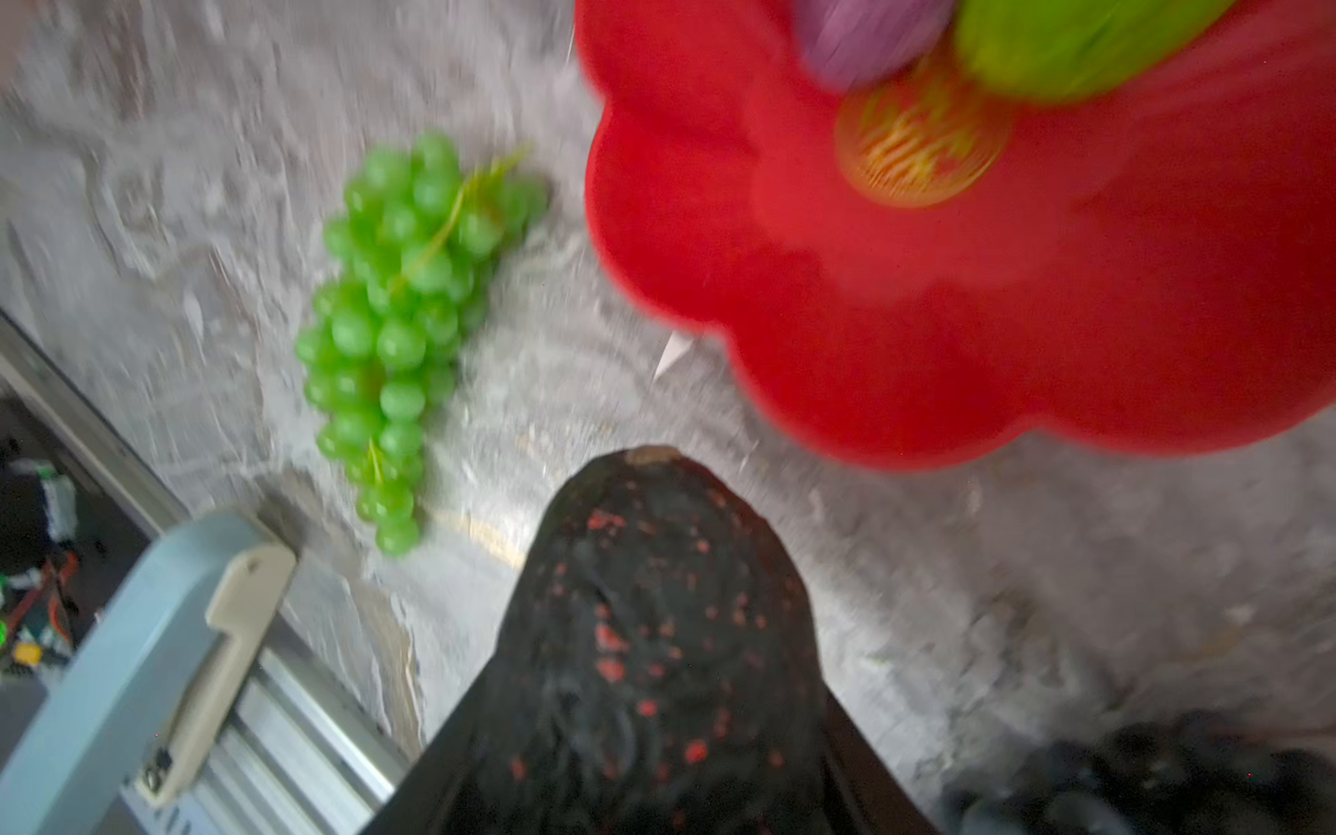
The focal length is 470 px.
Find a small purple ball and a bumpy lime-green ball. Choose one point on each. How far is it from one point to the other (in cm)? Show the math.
Small purple ball: pixel (860, 39), depth ≈ 15.8 cm
Bumpy lime-green ball: pixel (1046, 50), depth ≈ 14.1 cm
Difference in the image plane ≈ 5.0 cm
Depth difference = 15.8 - 14.1 = 1.7 cm
Straight-line distance = √(difference in the image plane² + depth difference²) = √(5.0² + 1.7²) = 5.3 cm
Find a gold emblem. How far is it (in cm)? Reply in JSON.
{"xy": [920, 131], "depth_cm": 18.1}
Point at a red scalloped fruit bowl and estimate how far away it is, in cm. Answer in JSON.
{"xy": [1106, 303], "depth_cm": 15.1}
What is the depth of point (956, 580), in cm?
17.0
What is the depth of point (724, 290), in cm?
17.3
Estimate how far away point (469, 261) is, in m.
0.201
